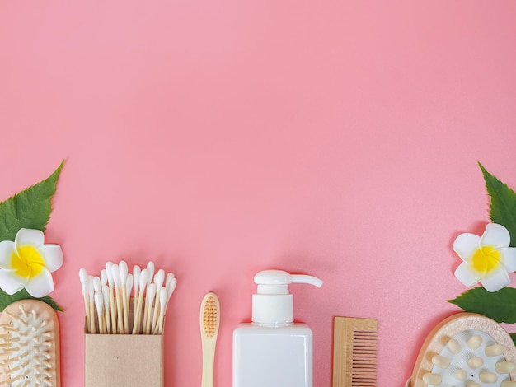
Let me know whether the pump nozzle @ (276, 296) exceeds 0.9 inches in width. Yes.
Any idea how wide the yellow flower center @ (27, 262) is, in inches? 0.9 inches.
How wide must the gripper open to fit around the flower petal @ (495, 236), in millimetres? 21 millimetres.
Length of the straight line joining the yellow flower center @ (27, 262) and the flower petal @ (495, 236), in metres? 0.346 metres.
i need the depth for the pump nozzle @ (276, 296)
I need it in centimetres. 62.1 centimetres.
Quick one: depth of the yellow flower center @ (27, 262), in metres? 0.648 metres.
